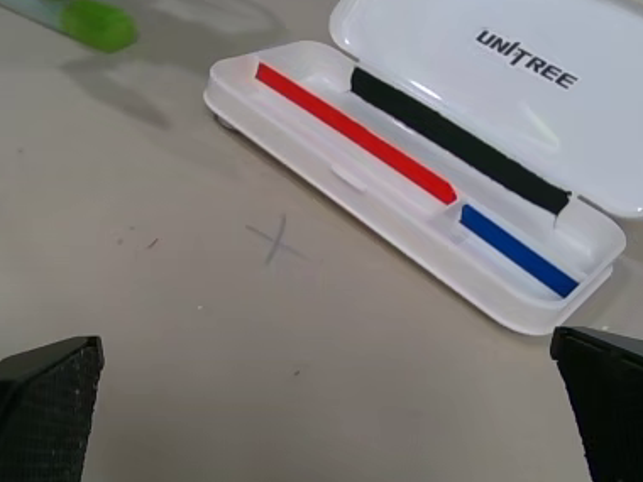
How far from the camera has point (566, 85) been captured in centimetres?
31.5

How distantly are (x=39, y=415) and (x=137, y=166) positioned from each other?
23.4cm

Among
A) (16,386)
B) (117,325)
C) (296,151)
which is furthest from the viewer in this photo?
(296,151)

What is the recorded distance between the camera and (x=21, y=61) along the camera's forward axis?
1.089ft

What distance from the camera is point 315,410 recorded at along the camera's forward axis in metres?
0.213

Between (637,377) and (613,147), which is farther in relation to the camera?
(613,147)

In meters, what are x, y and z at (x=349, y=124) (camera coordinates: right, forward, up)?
(0.013, 0.340, 0.058)

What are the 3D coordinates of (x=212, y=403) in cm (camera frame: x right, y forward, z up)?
(-3.5, 20.8, -5.2)

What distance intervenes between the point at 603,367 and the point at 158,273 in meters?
0.188

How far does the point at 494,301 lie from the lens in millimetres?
261

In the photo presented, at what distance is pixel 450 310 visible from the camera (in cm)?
26.2

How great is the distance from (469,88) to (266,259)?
0.147 m

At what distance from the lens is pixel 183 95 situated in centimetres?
34.5

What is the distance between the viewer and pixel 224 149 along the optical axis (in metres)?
0.320

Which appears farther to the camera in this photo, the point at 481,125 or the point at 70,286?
the point at 481,125

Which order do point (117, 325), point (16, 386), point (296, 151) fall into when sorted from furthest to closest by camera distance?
point (296, 151)
point (117, 325)
point (16, 386)

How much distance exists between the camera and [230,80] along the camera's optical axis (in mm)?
341

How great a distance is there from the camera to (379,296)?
0.261 meters

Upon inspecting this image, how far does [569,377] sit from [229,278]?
6.77 inches

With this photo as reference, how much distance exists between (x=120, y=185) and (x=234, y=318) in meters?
0.088

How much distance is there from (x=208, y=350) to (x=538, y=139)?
0.612 feet

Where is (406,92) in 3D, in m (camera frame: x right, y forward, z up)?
(0.044, 0.360, 0.077)
